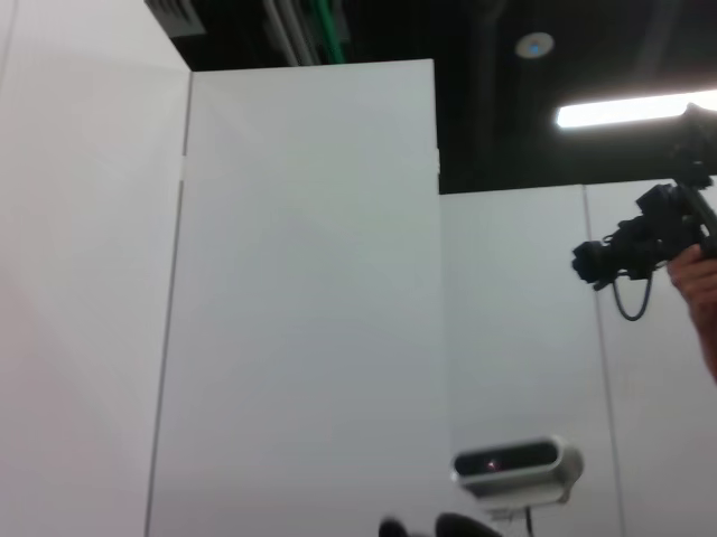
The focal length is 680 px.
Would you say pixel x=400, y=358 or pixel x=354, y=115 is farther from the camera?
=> Pixel x=354, y=115 is further.
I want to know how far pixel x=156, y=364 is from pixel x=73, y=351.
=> 0.140 m or so.
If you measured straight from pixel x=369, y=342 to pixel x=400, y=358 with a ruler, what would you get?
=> 0.045 m
